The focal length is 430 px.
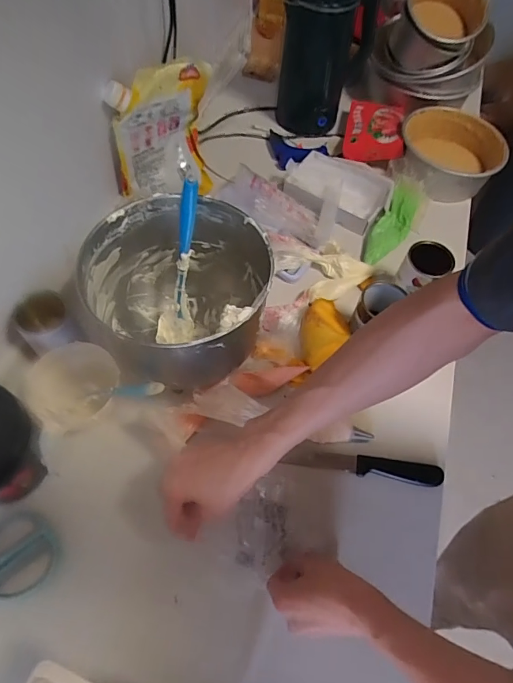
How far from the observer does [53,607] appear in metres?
0.505

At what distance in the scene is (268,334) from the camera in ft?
2.174

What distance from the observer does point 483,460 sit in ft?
4.528

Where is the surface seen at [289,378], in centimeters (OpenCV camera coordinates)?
(5.1, 5.8, 66.6)

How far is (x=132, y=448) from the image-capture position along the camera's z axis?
1.997 feet

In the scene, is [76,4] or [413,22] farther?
[413,22]

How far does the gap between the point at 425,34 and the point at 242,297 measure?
0.735 m

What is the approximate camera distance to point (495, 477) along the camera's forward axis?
136.4 cm

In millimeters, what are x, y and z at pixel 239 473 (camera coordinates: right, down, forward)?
(-17, 134, 436)

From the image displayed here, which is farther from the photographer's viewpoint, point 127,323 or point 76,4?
point 76,4

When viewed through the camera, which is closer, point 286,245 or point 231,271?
point 231,271

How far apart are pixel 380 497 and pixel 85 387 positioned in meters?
0.455

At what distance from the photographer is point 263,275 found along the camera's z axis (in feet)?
1.969

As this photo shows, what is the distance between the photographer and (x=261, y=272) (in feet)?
1.961

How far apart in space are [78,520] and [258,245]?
1.406 feet

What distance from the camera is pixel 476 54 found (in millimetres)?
925

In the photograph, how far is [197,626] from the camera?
1.690 ft

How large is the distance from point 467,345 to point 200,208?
375mm

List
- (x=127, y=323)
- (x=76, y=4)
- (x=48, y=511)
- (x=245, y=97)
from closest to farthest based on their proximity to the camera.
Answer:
(x=48, y=511), (x=127, y=323), (x=76, y=4), (x=245, y=97)

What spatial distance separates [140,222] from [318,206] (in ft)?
1.345

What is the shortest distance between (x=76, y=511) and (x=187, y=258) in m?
0.365

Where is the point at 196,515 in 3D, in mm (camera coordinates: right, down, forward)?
(-67, 195, 482)

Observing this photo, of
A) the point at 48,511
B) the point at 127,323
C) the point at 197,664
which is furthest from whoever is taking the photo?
the point at 127,323
